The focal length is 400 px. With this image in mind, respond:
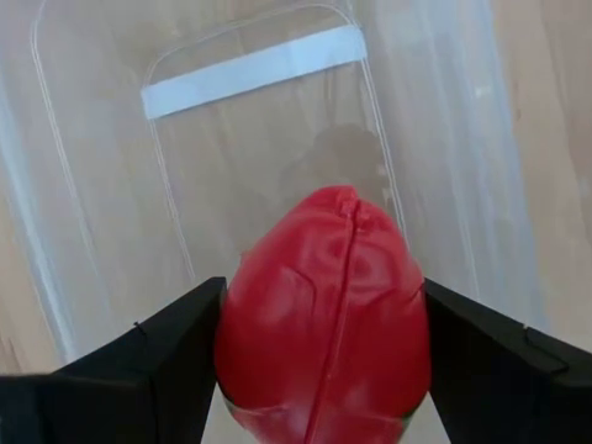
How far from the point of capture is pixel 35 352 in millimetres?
170

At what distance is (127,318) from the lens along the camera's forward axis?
16.1cm

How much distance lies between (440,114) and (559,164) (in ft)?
0.133

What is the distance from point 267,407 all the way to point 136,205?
106 millimetres

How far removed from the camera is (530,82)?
12.9 centimetres

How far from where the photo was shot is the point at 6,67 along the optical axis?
0.152m

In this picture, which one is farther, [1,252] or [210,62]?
[1,252]

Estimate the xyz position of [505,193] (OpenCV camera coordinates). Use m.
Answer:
(0.069, -0.010, 0.135)

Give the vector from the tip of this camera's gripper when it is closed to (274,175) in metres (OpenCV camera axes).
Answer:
(-0.013, -0.036, 0.034)

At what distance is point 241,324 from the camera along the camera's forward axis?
3.07 inches

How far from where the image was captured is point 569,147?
131mm

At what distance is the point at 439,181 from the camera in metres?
0.137

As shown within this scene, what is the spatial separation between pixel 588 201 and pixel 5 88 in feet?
0.713

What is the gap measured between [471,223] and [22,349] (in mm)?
193

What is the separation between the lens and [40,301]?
0.544ft

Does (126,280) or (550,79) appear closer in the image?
(550,79)

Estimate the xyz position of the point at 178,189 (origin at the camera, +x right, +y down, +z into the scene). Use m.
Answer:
(-0.045, -0.012, 0.149)

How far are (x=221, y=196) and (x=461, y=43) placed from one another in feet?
0.313

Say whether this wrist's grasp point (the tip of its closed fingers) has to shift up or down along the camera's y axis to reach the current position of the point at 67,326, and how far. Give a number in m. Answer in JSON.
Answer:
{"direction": "down", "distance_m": 0.026}

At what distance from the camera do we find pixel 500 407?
68 mm

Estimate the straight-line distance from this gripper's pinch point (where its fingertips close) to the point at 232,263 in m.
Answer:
0.051

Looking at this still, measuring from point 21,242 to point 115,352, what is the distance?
0.134 m

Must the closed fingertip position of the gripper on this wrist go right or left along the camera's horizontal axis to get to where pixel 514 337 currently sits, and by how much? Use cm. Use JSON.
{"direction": "right", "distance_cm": 3.3}

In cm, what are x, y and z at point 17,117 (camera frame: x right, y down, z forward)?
(-11.3, -4.2, 15.5)
